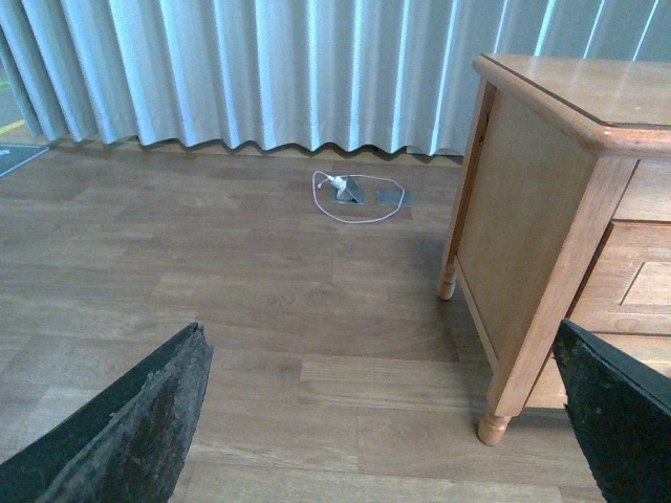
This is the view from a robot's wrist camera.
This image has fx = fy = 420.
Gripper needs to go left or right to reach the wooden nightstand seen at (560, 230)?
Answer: Right.
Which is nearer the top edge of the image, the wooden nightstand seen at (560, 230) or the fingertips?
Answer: The wooden nightstand seen at (560, 230).
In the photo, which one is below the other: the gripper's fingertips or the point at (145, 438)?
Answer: The point at (145, 438).
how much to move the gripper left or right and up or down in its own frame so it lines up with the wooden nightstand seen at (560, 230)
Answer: 22.8 cm right; 12.8 cm down.
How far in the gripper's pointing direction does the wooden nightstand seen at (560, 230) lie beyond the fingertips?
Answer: About 31.6 cm.
